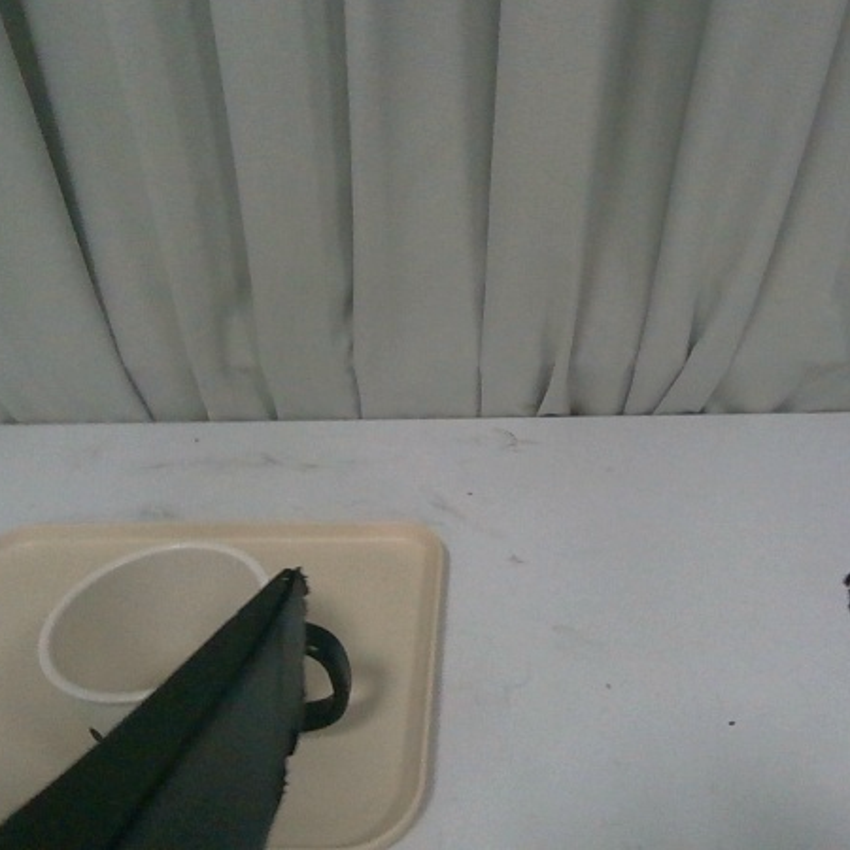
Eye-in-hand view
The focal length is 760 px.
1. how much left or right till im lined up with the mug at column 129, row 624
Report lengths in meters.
0.184 left
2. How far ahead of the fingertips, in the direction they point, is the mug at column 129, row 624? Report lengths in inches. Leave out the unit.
7.3
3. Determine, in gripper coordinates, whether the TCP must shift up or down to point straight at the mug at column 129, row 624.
down
